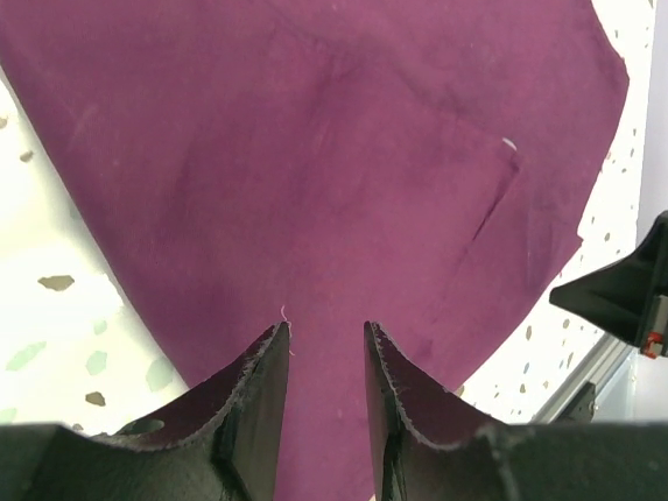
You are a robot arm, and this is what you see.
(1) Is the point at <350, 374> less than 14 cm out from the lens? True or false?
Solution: false
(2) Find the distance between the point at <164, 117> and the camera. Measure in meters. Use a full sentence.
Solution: Seen from the camera, the point at <164, 117> lies at a depth of 0.206 m.
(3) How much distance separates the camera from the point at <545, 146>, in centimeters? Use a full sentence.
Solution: Seen from the camera, the point at <545, 146> lies at a depth of 42.8 cm.
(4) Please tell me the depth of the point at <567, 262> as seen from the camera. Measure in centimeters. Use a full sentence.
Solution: In this image, the depth of the point at <567, 262> is roughly 47.5 cm.
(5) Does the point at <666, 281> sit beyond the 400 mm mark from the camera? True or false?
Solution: false
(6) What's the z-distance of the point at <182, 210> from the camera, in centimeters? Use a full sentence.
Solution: The camera is separated from the point at <182, 210> by 21.9 cm.
